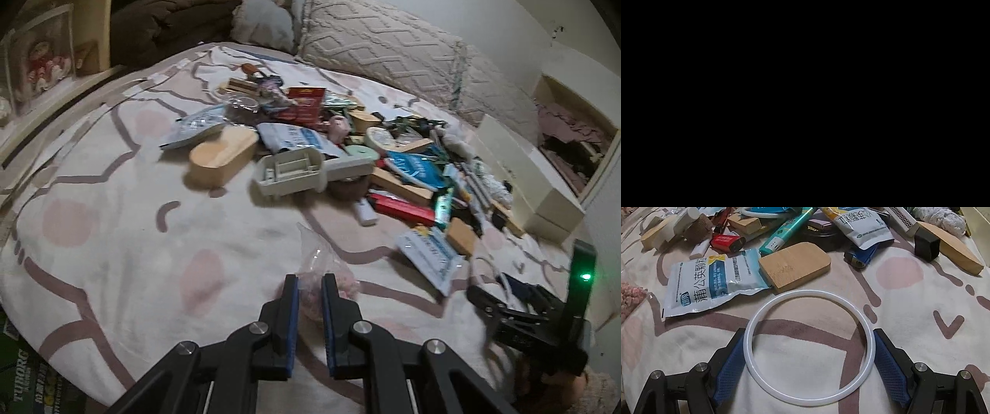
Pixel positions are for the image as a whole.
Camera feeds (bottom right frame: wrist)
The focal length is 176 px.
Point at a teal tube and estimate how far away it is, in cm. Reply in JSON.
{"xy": [785, 231], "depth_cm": 16.5}
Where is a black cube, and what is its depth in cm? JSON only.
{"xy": [927, 246], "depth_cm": 13.6}
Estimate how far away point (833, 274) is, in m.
0.14
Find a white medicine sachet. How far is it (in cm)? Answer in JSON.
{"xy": [711, 282], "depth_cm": 12.7}
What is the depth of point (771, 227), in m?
0.19
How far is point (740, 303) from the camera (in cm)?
12.3
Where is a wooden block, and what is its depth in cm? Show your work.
Position in the image: (794, 262)
Endpoints: (765, 278), (826, 253)
Size in pixels = sqrt((826 - 765)**2 + (278 - 253)**2) = 66 px
Real size ~ 5.5 cm
Depth = focal length * real size / size in pixels = 176 * 5.5 / 66 = 14.7 cm
